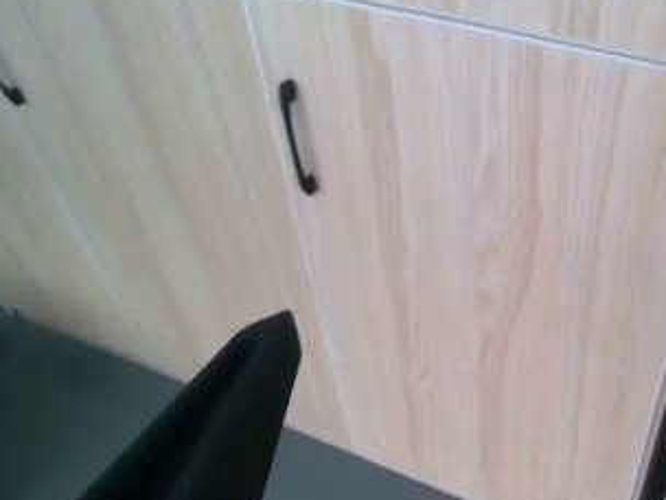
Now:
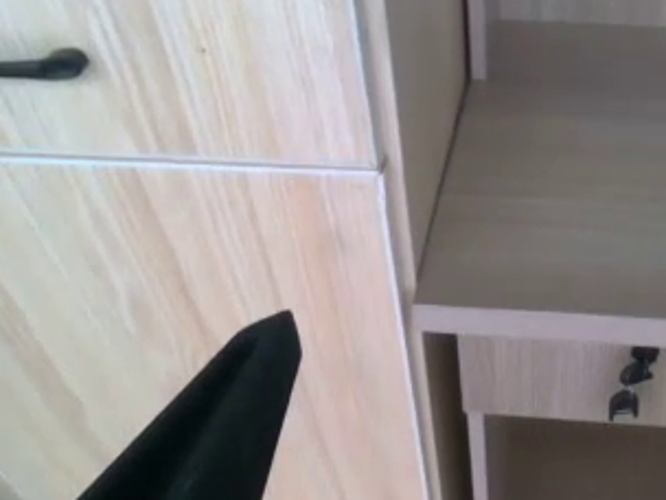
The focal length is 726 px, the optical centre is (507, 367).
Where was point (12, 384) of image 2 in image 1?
[361, 218]
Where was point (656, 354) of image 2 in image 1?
out of view
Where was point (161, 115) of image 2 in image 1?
[582, 4]
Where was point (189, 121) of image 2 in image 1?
[603, 13]
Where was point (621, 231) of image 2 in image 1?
out of view
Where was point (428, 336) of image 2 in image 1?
out of view
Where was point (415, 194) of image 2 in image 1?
out of view
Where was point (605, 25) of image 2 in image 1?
out of view
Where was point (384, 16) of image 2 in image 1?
out of view
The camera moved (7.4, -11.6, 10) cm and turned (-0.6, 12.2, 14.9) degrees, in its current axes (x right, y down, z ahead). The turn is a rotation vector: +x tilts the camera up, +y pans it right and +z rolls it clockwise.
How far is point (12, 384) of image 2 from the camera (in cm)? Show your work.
In image 1: (361, 218)
Lens distortion: small
Corrected for the turn = (361, 218) rotated by (0.6, -12.2, -14.9) degrees = (153, 266)
Parallax in x = 153 − 12 = 141 px
Pixels from centre = 153 − 507 = -354 px
Depth = (focal length × move right − pixels from centre × move ahead) ÷ parallax = (726 × 7.4 − (-354) × 10) ÷ 141 = (5372.4 − (-3540)) ÷ 141 = 8912.4 ÷ 141 = 63.2 cm
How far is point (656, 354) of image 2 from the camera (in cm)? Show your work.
In image 1: out of view, so can't triangulate
Depth ≈ 54.1 cm
